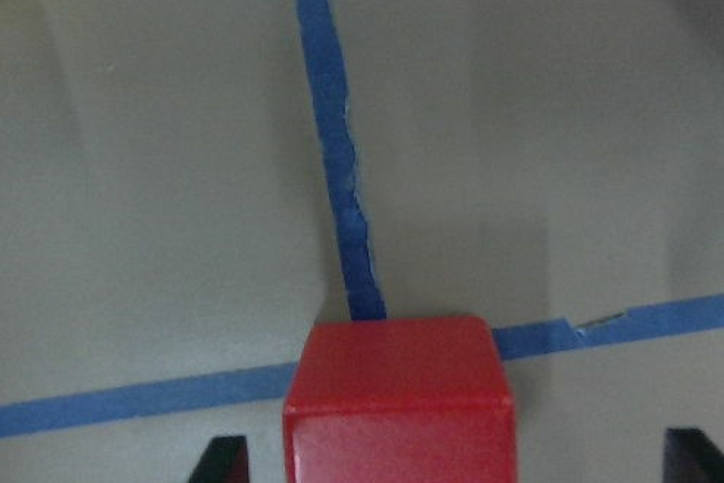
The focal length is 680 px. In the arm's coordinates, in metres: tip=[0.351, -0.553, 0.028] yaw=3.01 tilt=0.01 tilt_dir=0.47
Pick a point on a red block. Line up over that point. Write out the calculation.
Red block: at (398, 435)
Spot straight below the gripper: (451, 446)
Offset right in the picture ≈ -0.012 m
Offset up in the picture ≈ 0.012 m
Picture right, in the arm's axes = (cos(yaw), sin(yaw)) = (cos(3.01), sin(3.01)) = (-0.991, 0.131)
Picture up, in the arm's axes = (-sin(yaw), cos(yaw)) = (-0.131, -0.991)
Move = offset right * picture right + offset up * picture up = -0.012 * (-0.991, 0.131) + 0.012 * (-0.131, -0.991) = (0.010, -0.013) m
Target = tip + move = (0.351, -0.553) + (0.010, -0.013) = (0.361, -0.566) m
Length of the move = sqrt(0.010^2 + (-0.013)^2) = 0.016 m
Lined up before the move (within 0.02 m)? 0.016 < 0.02, so yes
